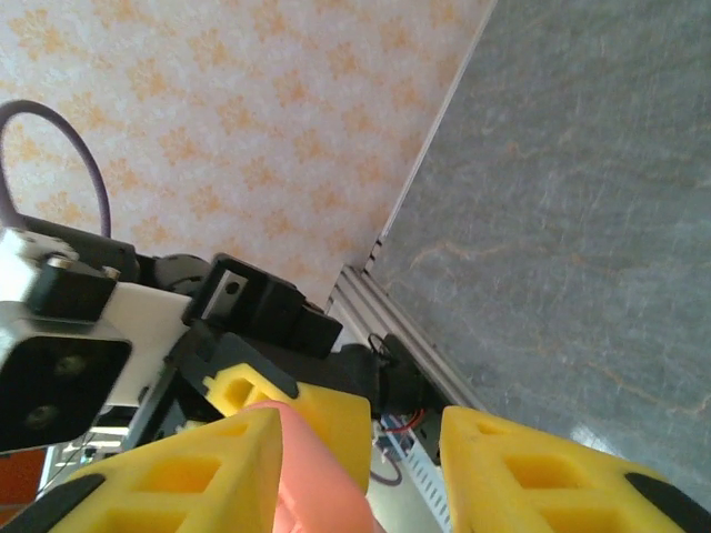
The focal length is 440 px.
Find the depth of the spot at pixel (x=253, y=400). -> approximately 14.7 centimeters
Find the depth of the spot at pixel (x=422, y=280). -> approximately 63.6 centimeters
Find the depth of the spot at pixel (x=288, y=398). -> approximately 14.2 centimeters
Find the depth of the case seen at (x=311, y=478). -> approximately 10.3 centimeters
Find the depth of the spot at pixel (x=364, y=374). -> approximately 50.7 centimeters
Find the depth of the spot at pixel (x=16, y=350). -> approximately 12.3 centimeters
